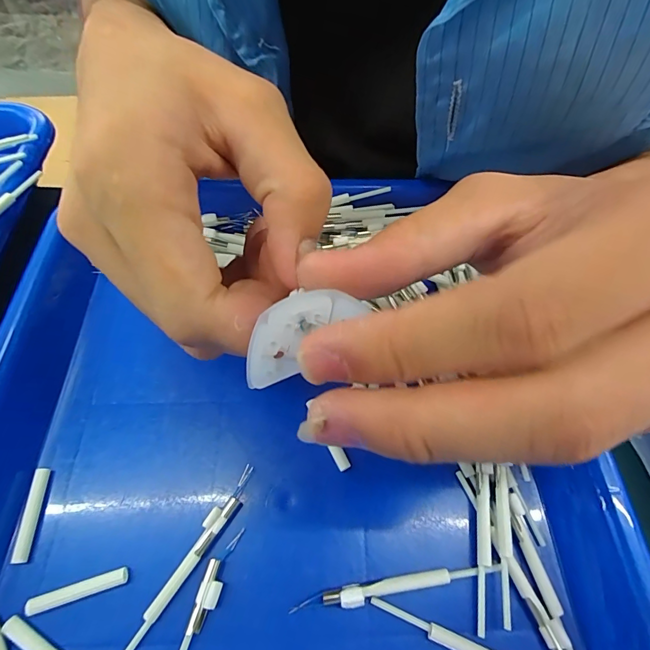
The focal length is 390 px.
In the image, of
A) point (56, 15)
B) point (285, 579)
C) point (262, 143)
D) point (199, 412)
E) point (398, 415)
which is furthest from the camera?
point (56, 15)

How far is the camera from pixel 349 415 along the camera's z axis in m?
0.09

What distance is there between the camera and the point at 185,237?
0.337ft

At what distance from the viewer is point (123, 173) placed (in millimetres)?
98

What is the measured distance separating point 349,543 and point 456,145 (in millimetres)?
172

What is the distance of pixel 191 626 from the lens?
0.14m

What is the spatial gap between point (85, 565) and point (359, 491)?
0.11 meters

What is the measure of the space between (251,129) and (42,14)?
224.3 centimetres

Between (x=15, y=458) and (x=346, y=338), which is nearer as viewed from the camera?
(x=346, y=338)

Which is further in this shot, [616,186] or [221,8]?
[221,8]

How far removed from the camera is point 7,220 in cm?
20.0

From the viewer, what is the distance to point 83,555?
15.4 cm

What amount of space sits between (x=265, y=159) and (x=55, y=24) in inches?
85.54

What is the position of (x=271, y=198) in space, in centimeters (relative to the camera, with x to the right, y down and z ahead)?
(-1.6, -3.8, 11.7)

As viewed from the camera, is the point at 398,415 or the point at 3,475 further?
the point at 3,475

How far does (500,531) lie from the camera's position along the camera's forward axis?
0.15 m

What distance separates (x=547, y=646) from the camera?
138 millimetres

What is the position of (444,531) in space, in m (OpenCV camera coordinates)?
(0.047, 0.082, 0.157)

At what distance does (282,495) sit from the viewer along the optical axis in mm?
164

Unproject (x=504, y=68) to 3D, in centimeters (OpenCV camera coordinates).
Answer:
(6.3, -9.0, 13.8)

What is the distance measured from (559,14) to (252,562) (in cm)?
21.6

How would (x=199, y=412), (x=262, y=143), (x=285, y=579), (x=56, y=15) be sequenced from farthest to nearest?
(x=56, y=15)
(x=199, y=412)
(x=285, y=579)
(x=262, y=143)

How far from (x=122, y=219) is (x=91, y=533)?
132mm
